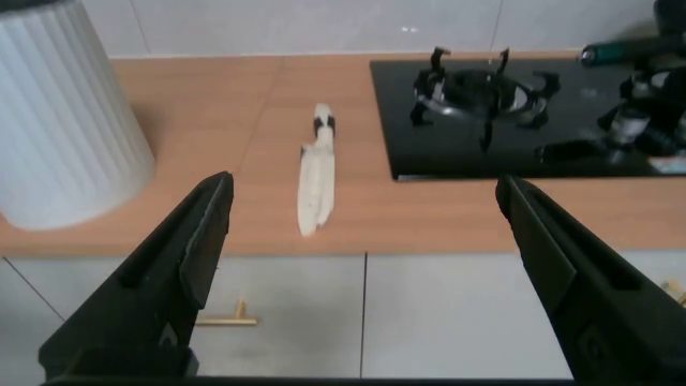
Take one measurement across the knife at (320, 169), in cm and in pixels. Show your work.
True span ≈ 4.0 cm
Opposite edges: (299, 169), (335, 170)
Span in the image = √((335 - 299)² + (170 - 169)²) = 36 px
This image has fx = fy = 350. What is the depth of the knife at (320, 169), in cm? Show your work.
Depth = focal length × true span / span in the image = 350 × 4.0 / 36 = 38.9 cm
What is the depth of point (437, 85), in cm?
58.3
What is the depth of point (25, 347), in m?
0.564
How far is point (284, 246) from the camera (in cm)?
35.6
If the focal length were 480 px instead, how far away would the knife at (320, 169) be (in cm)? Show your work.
Depth = focal length × true span / span in the image = 480 × 4.0 / 36 = 53.3 cm
